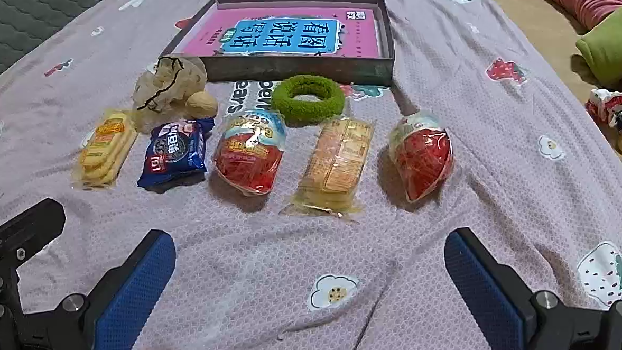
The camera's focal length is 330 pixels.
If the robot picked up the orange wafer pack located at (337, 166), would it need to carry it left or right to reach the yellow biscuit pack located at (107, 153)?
left
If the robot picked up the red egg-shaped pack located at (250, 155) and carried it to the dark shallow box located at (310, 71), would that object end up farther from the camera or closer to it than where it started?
farther
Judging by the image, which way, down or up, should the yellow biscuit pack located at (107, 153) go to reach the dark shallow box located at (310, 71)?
up
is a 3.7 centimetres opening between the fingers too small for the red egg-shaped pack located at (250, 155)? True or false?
True.
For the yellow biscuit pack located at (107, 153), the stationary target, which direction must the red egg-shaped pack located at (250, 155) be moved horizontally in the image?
left
